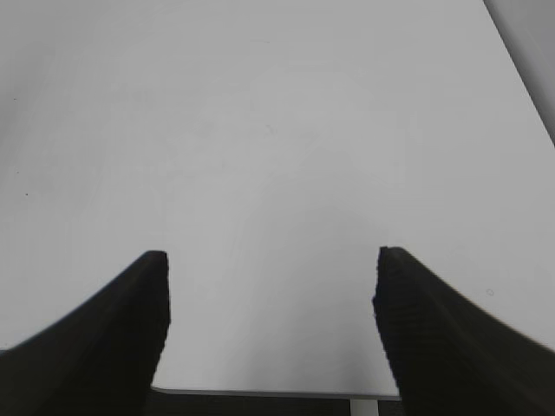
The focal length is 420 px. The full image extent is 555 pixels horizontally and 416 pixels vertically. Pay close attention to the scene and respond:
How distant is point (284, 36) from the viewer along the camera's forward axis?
0.569 m

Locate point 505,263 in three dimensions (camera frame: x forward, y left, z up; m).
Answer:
(0.373, -0.196, -0.062)

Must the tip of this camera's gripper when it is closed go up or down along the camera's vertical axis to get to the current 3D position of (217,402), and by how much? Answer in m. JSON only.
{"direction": "down", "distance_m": 0.130}

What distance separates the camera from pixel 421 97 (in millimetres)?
499

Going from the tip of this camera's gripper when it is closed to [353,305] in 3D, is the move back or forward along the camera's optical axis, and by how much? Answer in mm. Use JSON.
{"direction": "forward", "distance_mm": 229}

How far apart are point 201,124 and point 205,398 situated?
27.8 centimetres

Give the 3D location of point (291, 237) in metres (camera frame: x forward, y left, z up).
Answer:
(0.388, -0.011, -0.041)

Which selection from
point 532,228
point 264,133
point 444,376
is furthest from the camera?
point 264,133

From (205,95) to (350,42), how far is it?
0.680 feet

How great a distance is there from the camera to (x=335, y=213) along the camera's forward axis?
15.87 inches

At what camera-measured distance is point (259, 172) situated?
0.433 m

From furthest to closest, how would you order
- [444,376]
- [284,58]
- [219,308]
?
[284,58]
[219,308]
[444,376]

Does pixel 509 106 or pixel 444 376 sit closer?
pixel 444 376

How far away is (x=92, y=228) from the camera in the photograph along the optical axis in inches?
15.46

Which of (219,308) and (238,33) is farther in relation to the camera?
(238,33)

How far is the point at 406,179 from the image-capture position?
1.401 ft

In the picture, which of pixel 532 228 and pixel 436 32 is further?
pixel 436 32

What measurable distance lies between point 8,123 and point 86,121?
86 millimetres

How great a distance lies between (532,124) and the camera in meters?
0.473

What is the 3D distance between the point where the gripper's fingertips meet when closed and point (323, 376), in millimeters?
229

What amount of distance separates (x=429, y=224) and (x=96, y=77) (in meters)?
0.417

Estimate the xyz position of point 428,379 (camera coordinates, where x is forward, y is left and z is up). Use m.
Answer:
(0.088, -0.031, -0.038)

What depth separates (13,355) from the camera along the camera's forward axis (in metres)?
0.071

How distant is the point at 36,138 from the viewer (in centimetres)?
46.1

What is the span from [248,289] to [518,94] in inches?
15.32

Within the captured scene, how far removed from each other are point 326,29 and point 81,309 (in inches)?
22.00

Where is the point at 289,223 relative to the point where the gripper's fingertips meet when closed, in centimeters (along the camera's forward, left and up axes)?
(27.5, -1.0, -0.3)
